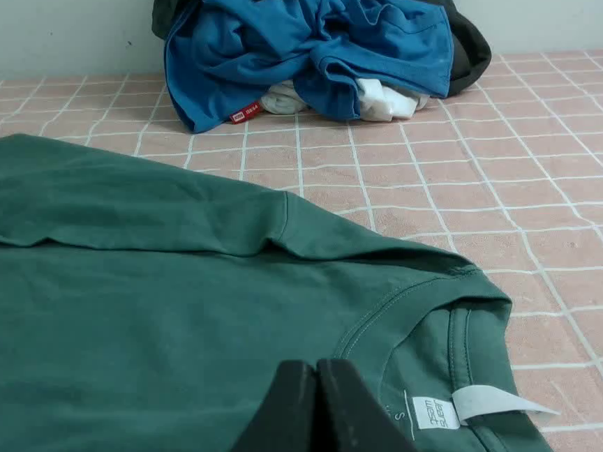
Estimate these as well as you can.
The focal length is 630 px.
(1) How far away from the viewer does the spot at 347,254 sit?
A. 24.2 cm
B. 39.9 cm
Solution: B
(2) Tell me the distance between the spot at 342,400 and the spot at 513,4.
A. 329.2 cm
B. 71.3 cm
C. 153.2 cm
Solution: B
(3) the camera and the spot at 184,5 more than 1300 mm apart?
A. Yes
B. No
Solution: B
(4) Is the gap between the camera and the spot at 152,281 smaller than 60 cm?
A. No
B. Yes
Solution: B
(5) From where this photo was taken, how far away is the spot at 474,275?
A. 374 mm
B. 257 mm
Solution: A
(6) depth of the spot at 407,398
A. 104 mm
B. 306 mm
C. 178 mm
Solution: B
